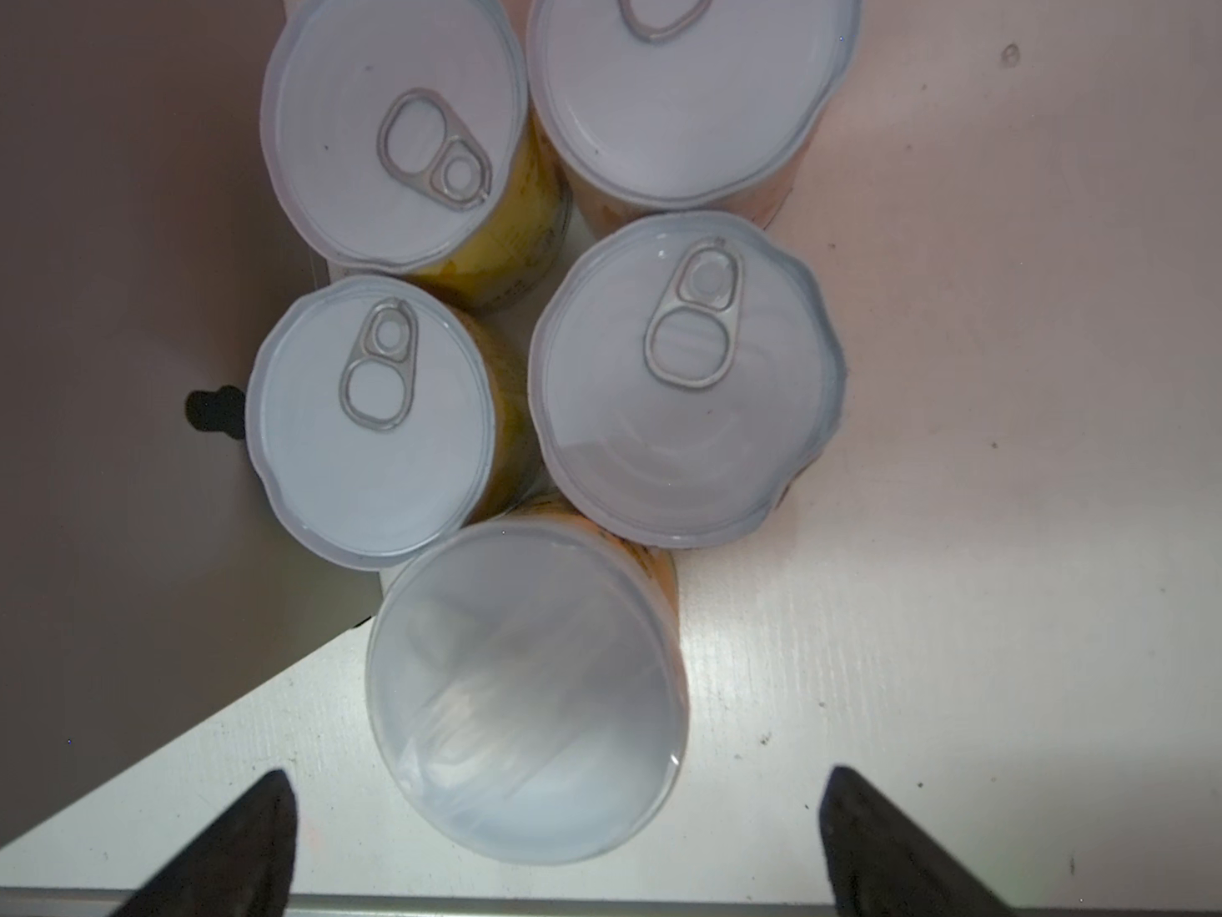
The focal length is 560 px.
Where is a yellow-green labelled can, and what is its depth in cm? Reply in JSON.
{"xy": [417, 181], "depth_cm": 14.7}
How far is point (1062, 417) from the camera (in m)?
0.172
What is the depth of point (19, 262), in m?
0.114
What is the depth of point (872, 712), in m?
0.191
